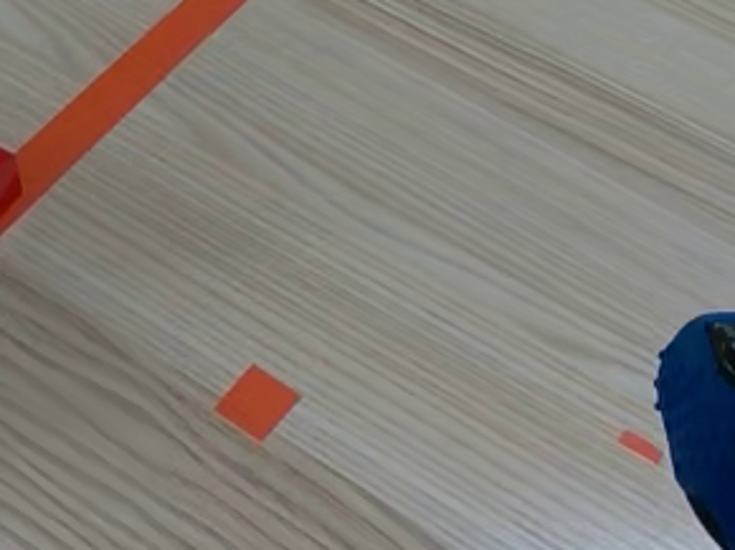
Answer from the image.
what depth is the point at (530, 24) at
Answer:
About 40.4 cm.
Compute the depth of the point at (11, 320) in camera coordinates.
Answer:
About 31.0 cm.
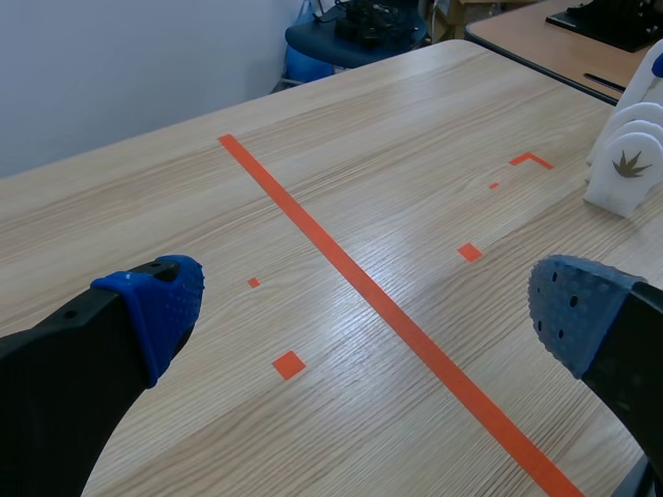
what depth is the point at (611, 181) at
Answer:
About 44.5 cm.
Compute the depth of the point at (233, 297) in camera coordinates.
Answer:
About 36.7 cm.
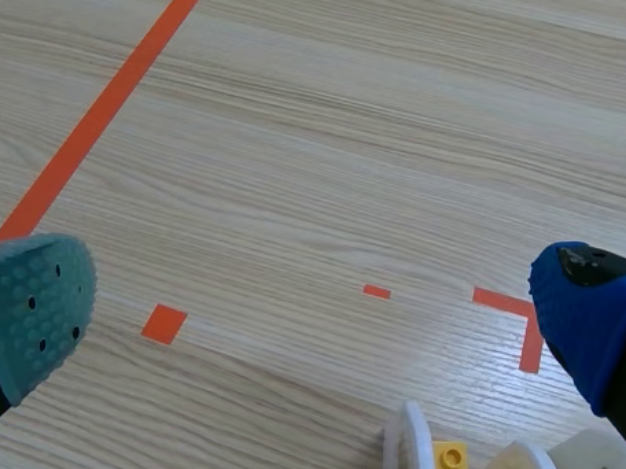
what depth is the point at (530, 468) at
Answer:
About 18.8 cm.
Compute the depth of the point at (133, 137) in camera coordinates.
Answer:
About 37.2 cm.
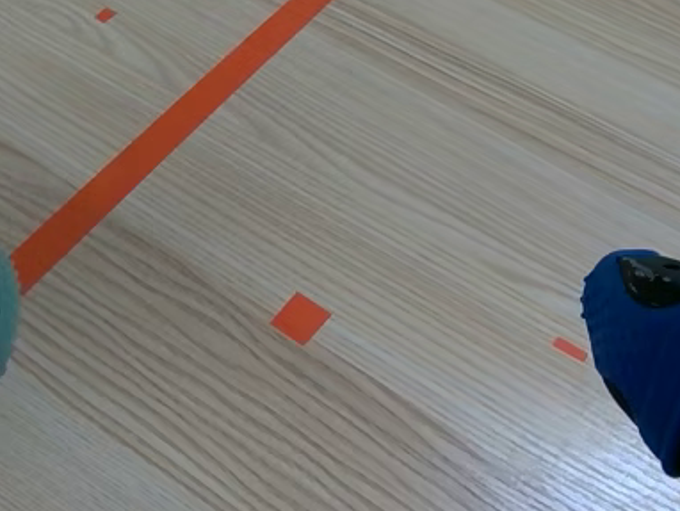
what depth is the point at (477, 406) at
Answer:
About 29.4 cm.
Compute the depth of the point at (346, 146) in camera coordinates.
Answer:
About 35.7 cm.
